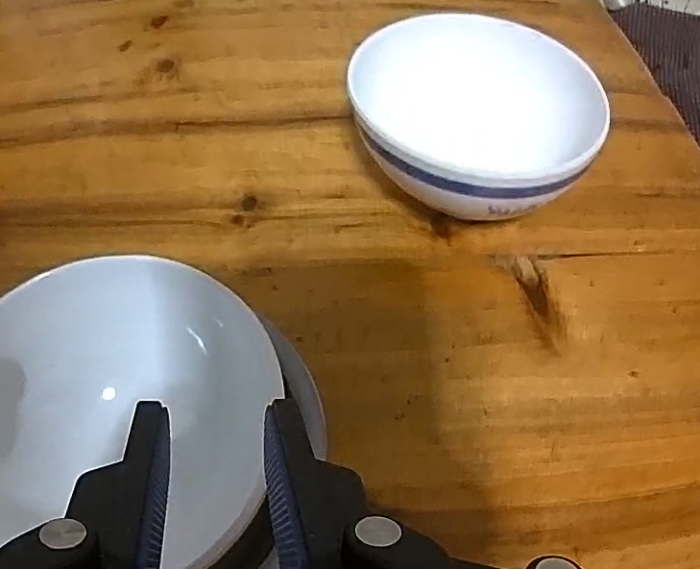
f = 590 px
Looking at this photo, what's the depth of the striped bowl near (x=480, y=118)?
In this image, the depth of the striped bowl near (x=480, y=118) is roughly 268 mm.

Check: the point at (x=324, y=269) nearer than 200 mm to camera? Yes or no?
no

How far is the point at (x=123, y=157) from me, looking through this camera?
The photo places the point at (x=123, y=157) at a depth of 296 mm.

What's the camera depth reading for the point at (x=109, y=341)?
The distance between the lens and the point at (x=109, y=341) is 166 mm.

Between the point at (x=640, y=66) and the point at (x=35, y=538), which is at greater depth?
Of the point at (x=640, y=66) and the point at (x=35, y=538), the camera is farther from the point at (x=640, y=66).

